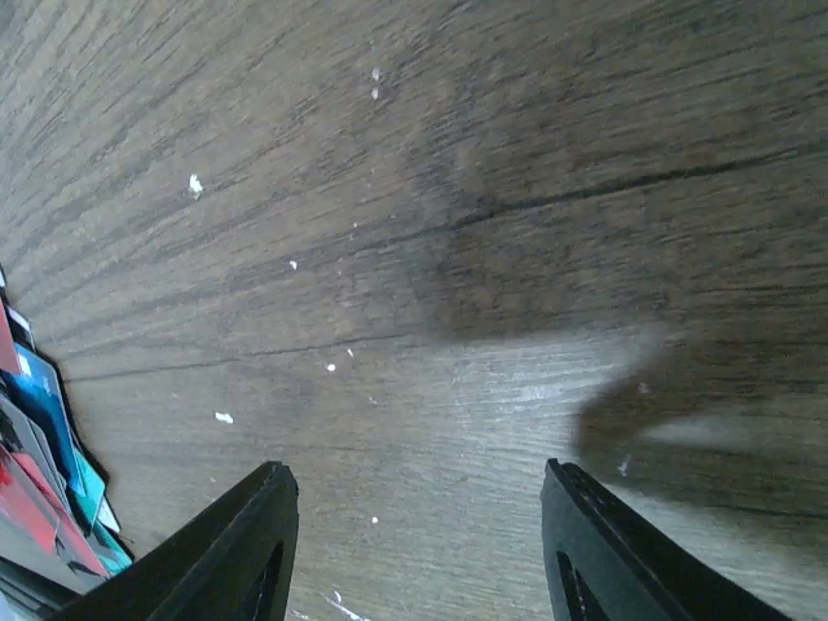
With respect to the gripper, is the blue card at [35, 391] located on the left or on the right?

left

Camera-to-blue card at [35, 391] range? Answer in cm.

24.7

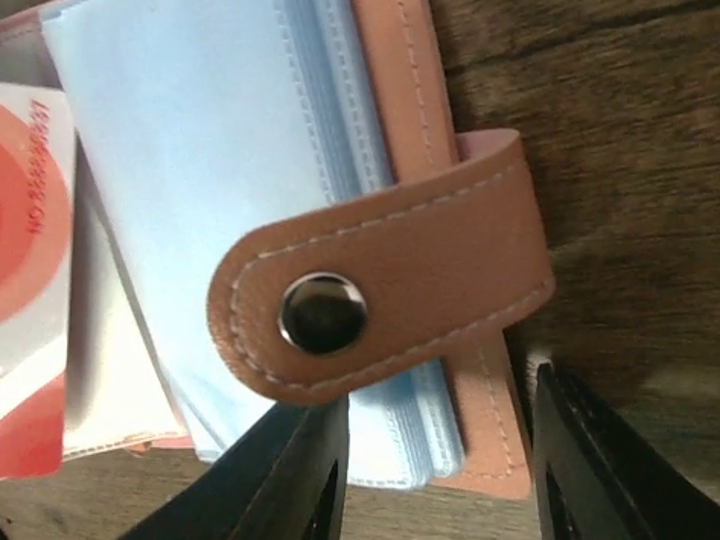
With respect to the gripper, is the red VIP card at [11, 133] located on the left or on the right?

left

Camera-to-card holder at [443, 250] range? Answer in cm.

6.9

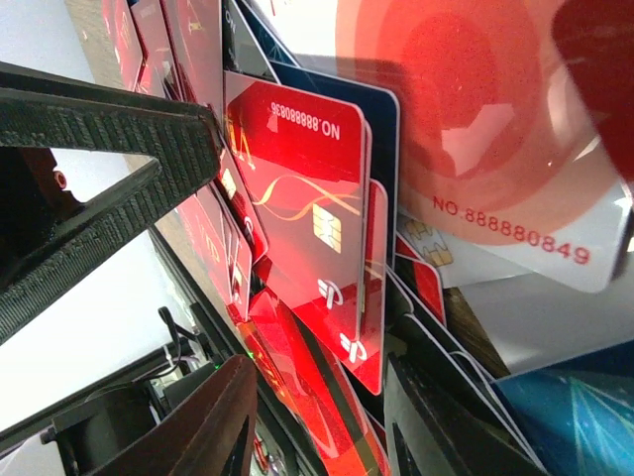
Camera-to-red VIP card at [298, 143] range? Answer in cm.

8.6

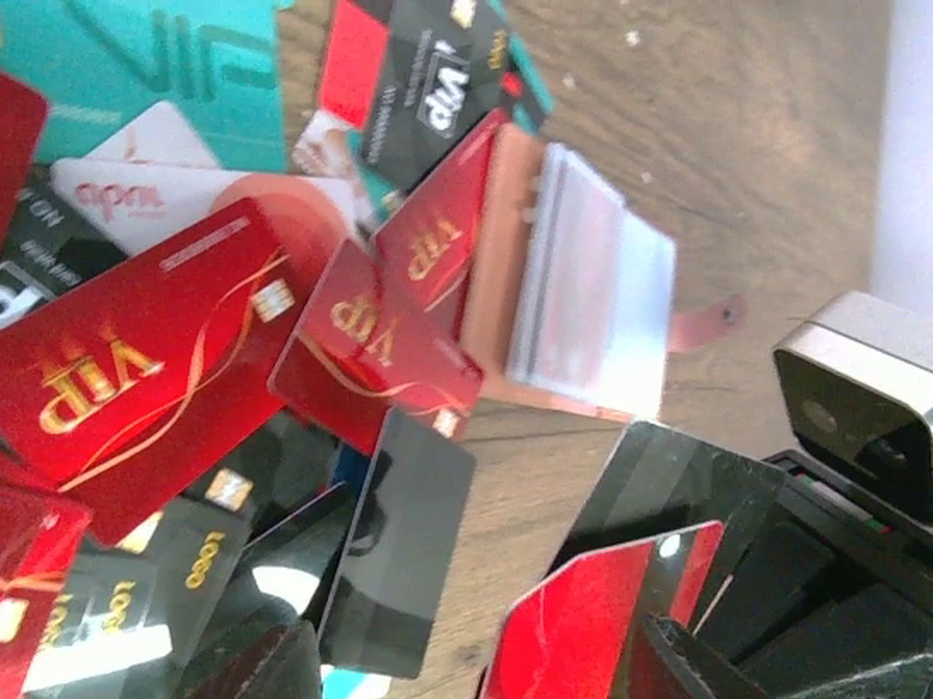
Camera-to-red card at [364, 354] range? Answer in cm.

21.4

